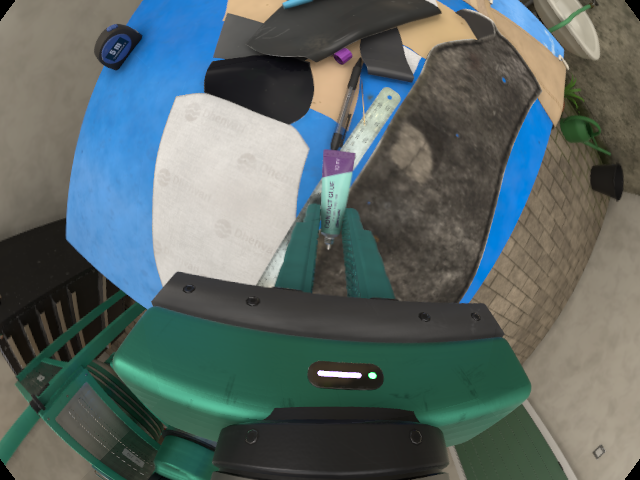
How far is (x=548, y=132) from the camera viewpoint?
225 mm

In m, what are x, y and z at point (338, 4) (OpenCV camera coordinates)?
(0.024, -0.305, 0.191)

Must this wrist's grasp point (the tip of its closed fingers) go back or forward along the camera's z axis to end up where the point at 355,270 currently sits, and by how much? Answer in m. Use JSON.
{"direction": "back", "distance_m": 0.090}

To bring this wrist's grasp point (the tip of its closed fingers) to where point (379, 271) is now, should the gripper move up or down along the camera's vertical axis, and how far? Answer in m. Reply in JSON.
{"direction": "down", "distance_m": 0.035}

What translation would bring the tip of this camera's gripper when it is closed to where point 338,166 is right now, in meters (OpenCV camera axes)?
(0.005, -0.043, -0.015)

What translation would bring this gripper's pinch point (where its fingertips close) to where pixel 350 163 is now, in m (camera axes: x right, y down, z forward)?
(0.016, -0.046, -0.016)

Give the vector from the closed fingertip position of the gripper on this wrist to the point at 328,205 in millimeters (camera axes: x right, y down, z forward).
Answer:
(-3, -10, -13)

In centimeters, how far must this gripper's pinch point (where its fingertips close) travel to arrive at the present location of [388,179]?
10.1

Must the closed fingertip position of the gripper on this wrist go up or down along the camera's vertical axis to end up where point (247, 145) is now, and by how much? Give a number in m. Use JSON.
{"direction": "up", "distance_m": 0.092}

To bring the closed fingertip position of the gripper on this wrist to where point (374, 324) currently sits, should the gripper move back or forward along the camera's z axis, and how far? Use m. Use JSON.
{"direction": "back", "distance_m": 0.138}

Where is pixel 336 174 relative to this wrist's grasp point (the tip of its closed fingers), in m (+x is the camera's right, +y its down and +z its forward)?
(0.004, -0.036, -0.015)

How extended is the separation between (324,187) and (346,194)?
2.0cm

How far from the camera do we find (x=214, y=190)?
0.874 ft

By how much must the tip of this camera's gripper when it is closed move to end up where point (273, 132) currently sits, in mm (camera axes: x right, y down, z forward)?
(-64, -105, 40)

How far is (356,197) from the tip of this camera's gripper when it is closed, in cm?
7.3

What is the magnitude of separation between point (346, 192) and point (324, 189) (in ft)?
0.062

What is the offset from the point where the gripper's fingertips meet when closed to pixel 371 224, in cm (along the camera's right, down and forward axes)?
(5.1, 0.1, 6.7)

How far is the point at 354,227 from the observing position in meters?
0.163

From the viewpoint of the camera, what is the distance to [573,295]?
3.641 ft

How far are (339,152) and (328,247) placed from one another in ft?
0.274
